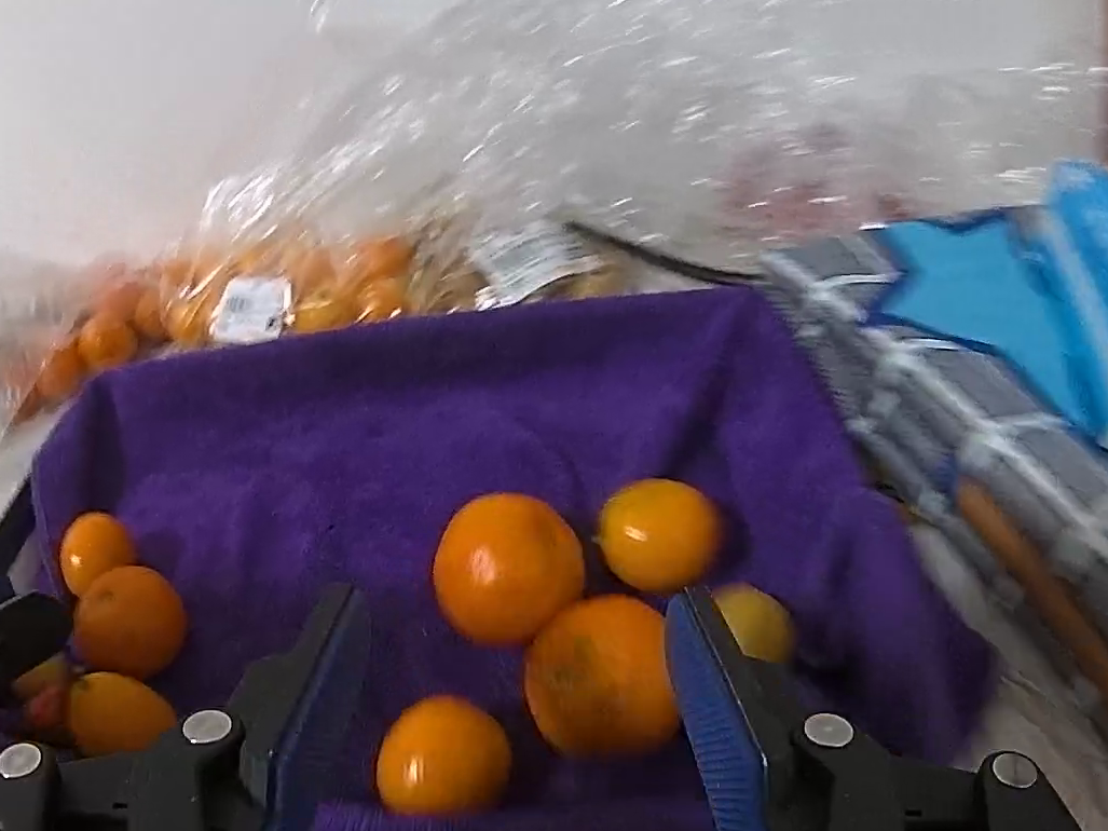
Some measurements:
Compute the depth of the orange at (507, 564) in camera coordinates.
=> 16.5 cm
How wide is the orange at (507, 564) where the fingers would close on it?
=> 4.0 cm
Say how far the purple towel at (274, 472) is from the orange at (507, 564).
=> 14.2 cm
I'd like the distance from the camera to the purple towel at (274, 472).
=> 26.6 cm
